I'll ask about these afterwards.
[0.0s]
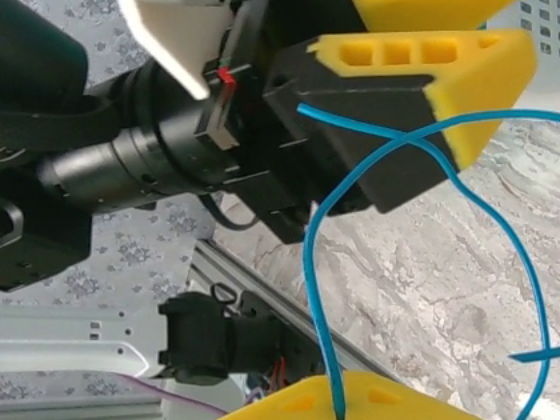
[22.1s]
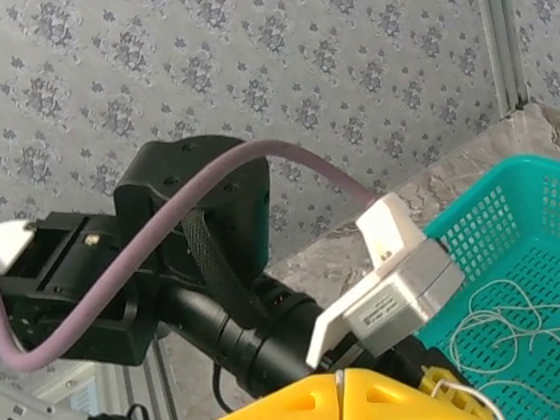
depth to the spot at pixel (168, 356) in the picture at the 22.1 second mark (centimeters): 74.6
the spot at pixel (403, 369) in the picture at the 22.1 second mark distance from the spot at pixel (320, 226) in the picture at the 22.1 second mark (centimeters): 62.9
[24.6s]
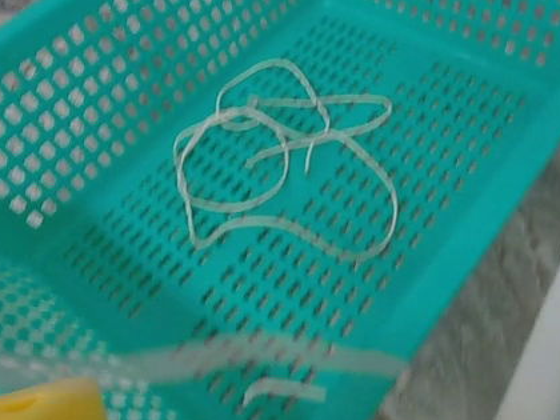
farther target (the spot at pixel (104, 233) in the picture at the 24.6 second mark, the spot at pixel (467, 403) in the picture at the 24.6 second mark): spot at pixel (104, 233) in the picture at the 24.6 second mark
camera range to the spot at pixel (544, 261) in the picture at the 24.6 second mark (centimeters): 25.9
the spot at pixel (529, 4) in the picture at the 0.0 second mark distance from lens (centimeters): 27.6
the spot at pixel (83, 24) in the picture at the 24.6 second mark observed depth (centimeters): 29.4
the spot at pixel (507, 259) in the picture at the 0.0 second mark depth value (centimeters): 36.3
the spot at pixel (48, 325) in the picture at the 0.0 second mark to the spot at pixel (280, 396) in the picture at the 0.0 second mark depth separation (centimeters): 38.4
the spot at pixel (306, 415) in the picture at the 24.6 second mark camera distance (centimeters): 24.1
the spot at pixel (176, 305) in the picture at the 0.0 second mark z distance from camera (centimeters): 53.7
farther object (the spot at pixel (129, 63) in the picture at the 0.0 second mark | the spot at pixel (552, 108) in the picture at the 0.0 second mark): spot at pixel (129, 63) in the picture at the 0.0 second mark
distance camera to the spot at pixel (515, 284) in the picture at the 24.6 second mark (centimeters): 25.6
